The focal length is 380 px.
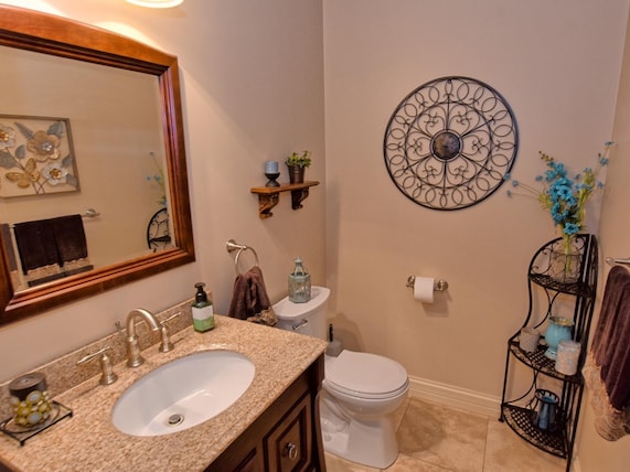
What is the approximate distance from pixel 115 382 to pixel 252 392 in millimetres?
417

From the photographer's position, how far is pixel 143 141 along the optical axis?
51.9 inches

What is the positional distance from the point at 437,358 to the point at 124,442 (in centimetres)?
195

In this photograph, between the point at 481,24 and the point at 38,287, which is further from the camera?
the point at 481,24

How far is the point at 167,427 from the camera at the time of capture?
1.17m

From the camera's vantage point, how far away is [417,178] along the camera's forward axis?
222 centimetres

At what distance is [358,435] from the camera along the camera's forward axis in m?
2.02

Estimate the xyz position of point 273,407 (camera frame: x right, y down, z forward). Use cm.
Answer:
(-12, 51, 113)

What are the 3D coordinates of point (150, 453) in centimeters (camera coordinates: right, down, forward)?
(-37, 49, 88)

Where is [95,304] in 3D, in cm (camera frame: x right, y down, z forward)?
(-67, 21, 119)

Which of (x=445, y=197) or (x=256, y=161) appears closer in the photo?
(x=256, y=161)

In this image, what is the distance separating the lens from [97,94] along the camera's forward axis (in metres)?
1.18

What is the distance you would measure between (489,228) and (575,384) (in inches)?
34.5

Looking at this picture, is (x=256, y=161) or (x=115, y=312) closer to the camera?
(x=115, y=312)

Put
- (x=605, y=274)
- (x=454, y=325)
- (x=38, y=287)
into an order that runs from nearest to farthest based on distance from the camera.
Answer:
(x=38, y=287)
(x=605, y=274)
(x=454, y=325)

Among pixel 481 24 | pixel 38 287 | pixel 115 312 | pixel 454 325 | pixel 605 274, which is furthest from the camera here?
pixel 454 325

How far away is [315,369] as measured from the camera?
133cm

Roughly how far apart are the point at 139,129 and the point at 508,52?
5.81 ft

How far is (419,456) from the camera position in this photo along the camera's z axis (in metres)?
2.03

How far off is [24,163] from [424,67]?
1.89 m

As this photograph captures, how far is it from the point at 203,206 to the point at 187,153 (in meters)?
0.22

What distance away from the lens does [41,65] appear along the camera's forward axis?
1032 mm

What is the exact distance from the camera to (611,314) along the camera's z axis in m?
1.21
